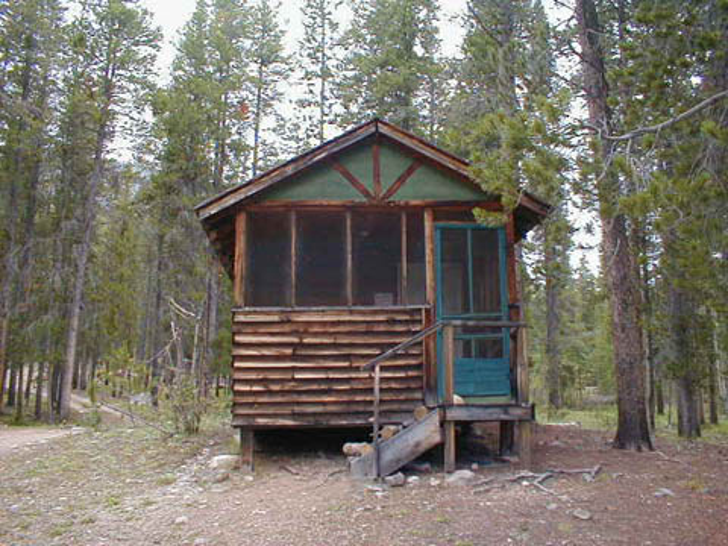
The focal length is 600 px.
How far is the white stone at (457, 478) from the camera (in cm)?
729.3
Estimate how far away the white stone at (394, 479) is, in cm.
728.5
